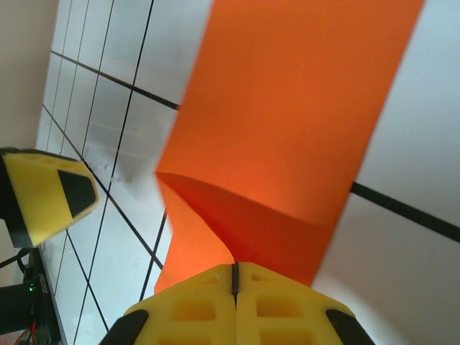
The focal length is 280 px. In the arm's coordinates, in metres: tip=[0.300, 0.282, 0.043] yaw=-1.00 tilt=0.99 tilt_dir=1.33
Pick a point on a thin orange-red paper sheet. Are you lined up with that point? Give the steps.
Thin orange-red paper sheet: pixel (286, 93)
Spot straight below the gripper: (291, 270)
Gap right in the image ≈ 0.005 m
Gap up in the image ≈ 0.074 m
Image right, in the arm's axes = (cos(yaw), sin(yaw)) = (cos(-1.00), sin(-1.00)) = (0.540, -0.841)
Image up, in the arm's axes = (-sin(yaw), cos(yaw)) = (0.841, 0.540)
Move = gap right · image right + gap up · image up = 0.005 · (0.540, -0.841) + 0.074 · (0.841, 0.540) = (0.065, 0.036) m
Goal = tip + move = (0.300, 0.282) + (0.065, 0.036) = (0.365, 0.318) m
Distance to move = √(0.065² + 0.036²) = 0.074 m
Lined up (within 0.02 m)? 0.074 ≥ 0.02, so no
